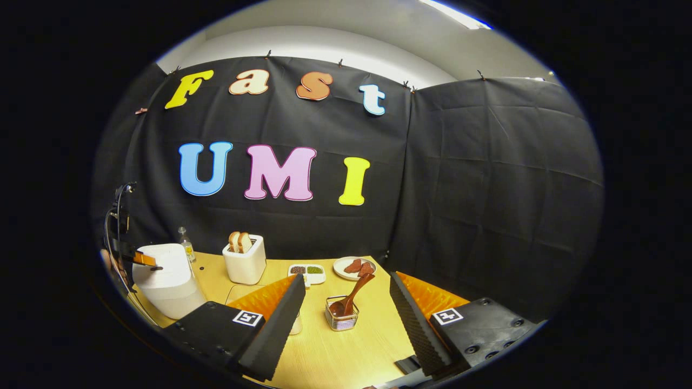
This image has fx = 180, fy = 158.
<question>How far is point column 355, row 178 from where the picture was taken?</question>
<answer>around 102.0 centimetres</answer>
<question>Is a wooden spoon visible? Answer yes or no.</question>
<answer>yes</answer>
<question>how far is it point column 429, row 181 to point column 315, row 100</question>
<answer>around 91.7 centimetres</answer>
